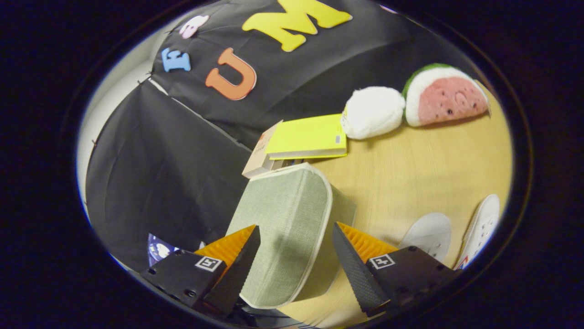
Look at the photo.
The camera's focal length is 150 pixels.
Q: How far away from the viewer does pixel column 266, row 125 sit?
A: Looks like 70.9 cm.
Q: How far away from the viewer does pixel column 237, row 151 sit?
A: Looks like 90.7 cm.
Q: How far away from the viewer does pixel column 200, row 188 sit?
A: Looks like 77.8 cm.
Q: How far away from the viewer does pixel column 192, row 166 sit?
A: Looks like 75.2 cm.
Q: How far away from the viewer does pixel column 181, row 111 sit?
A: Looks like 67.4 cm.
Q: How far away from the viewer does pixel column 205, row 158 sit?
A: Looks like 79.5 cm.
